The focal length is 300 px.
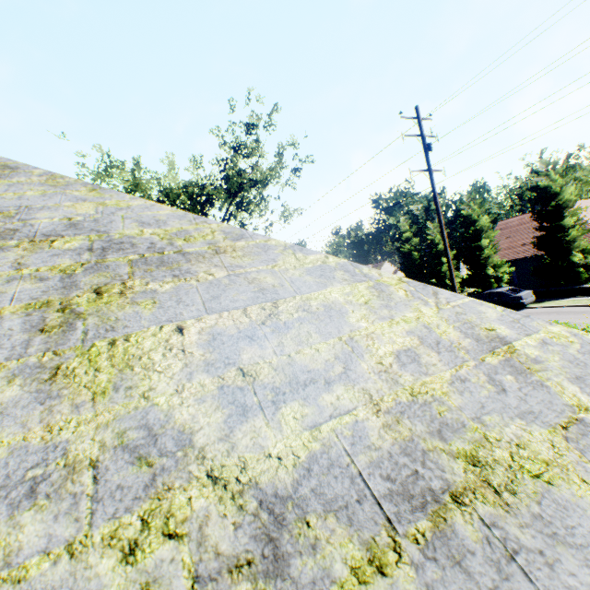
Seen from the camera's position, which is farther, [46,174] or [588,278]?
[588,278]

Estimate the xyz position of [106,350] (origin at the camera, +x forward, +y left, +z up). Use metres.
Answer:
(1.19, 0.76, -0.22)

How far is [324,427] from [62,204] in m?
2.62

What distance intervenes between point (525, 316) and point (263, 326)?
1.47m

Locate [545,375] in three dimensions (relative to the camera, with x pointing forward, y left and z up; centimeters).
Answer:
(130, -110, -35)

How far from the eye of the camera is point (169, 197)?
2545cm

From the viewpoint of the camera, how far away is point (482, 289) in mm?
27750

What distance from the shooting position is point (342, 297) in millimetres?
1643

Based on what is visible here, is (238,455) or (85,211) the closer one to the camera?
(238,455)

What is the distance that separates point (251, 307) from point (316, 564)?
1017mm

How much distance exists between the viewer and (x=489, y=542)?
0.79m

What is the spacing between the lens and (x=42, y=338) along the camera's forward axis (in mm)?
1209

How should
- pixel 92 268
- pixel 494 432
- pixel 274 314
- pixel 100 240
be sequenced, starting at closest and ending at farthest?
pixel 494 432 → pixel 274 314 → pixel 92 268 → pixel 100 240

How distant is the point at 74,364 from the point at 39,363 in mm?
124

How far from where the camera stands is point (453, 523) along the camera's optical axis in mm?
813

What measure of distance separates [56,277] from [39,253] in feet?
1.08

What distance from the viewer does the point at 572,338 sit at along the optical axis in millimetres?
1528

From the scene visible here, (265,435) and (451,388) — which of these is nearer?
(265,435)

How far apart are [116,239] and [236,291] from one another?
0.99 m

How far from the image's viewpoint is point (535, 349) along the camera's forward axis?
143 centimetres

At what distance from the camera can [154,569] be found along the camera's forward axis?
2.25 feet

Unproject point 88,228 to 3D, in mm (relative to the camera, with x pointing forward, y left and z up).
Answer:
(2037, 1429, 462)

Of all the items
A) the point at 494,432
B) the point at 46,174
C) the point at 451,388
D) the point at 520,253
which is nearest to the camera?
the point at 494,432
